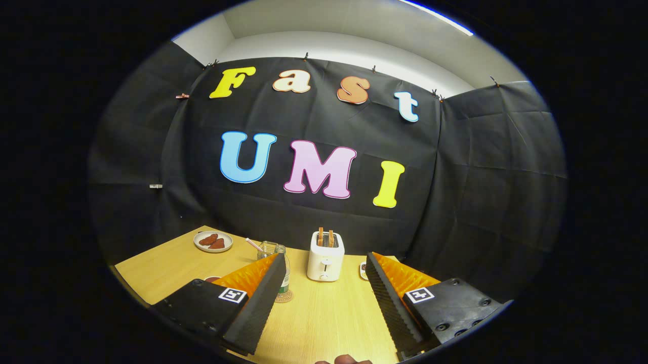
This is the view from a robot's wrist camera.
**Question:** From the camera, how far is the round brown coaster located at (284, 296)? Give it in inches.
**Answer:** Close to 15.5 inches.

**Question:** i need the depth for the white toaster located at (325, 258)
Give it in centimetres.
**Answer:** It's 50.6 centimetres away.

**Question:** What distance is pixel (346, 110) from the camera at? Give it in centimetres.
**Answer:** Roughly 82.2 centimetres from the viewpoint.

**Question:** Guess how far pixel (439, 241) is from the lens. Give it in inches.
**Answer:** It's roughly 30.6 inches from the lens.

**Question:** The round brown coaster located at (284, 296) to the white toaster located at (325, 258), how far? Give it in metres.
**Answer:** My estimate is 0.202 metres.

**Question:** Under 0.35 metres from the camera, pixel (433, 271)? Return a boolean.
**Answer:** False

